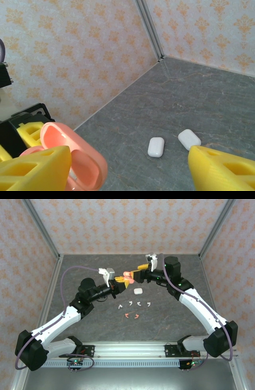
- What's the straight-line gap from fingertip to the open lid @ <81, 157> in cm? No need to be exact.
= 3
